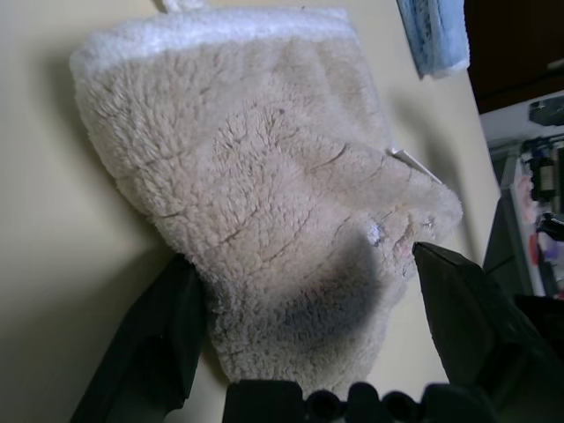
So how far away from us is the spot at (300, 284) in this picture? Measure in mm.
118 millimeters
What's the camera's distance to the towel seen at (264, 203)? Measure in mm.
113 millimeters
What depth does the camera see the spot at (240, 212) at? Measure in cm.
10.6 centimeters
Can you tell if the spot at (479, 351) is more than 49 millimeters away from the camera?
yes
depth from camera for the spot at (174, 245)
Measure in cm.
9.8 centimeters
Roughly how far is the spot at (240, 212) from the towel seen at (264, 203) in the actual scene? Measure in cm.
1.1 centimeters
